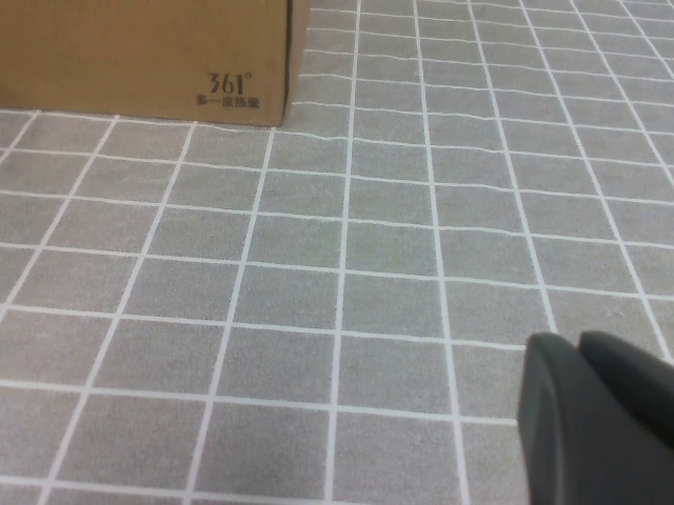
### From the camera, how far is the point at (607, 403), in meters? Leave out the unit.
0.090

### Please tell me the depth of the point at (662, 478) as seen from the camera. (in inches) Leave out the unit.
2.8

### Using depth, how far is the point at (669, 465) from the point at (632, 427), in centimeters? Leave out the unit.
0.9

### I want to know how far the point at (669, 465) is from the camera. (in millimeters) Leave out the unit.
76

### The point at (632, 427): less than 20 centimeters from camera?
yes

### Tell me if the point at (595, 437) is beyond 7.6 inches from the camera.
no

